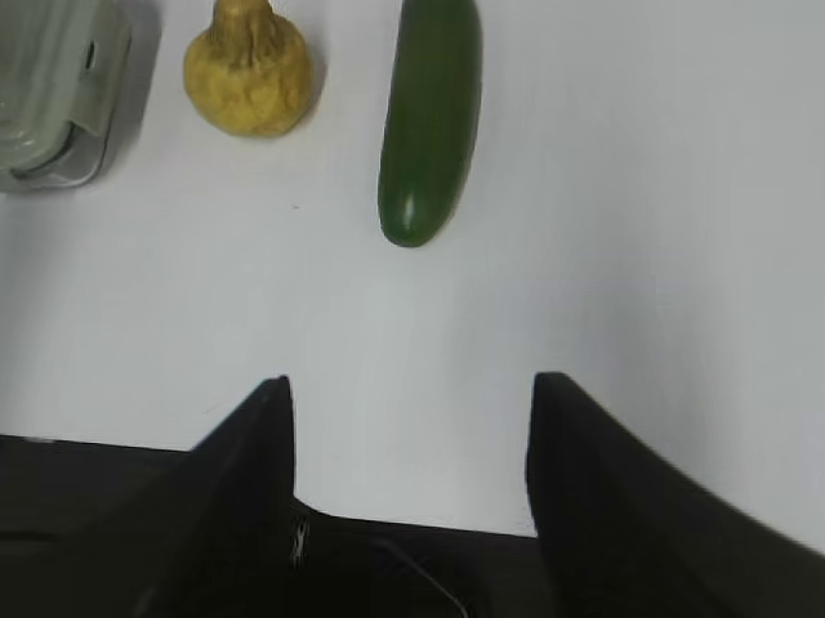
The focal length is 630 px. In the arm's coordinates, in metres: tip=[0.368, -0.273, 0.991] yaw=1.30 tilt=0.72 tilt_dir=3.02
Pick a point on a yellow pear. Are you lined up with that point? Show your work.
Yellow pear: pixel (248, 70)
Where the gripper would land if lowered vertically: (453, 449)
Error right in the image ≈ -0.102 m
Error up in the image ≈ 0.196 m
Image right, in the arm's axes = (cos(yaw), sin(yaw)) = (cos(1.30), sin(1.30)) = (0.267, 0.964)
Image up, in the arm's axes = (-sin(yaw), cos(yaw)) = (-0.964, 0.267)
Move = error right * image right + error up * image up = -0.102 * (0.267, 0.964) + 0.196 * (-0.964, 0.267) = (-0.216, -0.046) m
Goal = tip + move = (0.368, -0.273) + (-0.216, -0.046) = (0.152, -0.319) m
Distance to move = sqrt((-0.216)^2 + (-0.046)^2) = 0.221 m
Lined up (within 0.02 m)? 0.221 >= 0.02, so no
